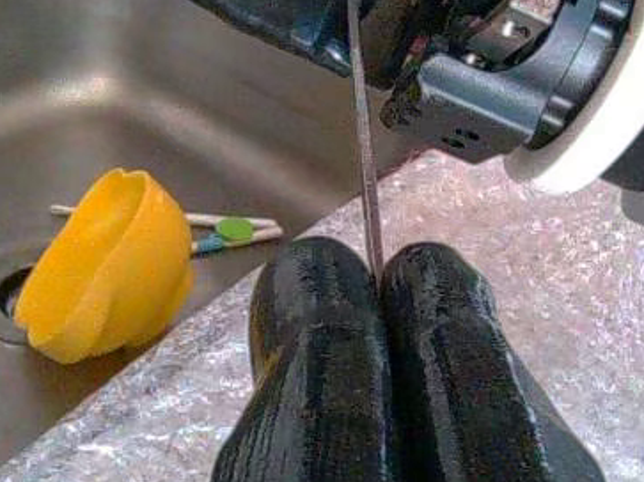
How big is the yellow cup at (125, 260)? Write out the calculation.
Real span ≈ 10.6 cm
Edge pixels: (55, 360), (171, 196)
Span in the image = √((171 - 55)² + (360 - 196)²) = 201 px
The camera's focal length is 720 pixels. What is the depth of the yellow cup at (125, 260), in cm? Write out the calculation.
Depth = focal length · real span / span in the image = 720 · 10.6 / 201 = 38.0 cm
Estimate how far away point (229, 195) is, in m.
0.524
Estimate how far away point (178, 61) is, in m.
0.541
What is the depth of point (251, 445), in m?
0.064
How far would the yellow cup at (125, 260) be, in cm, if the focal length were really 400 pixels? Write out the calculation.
Depth = focal length · real span / span in the image = 400 · 10.6 / 201 = 21.1 cm
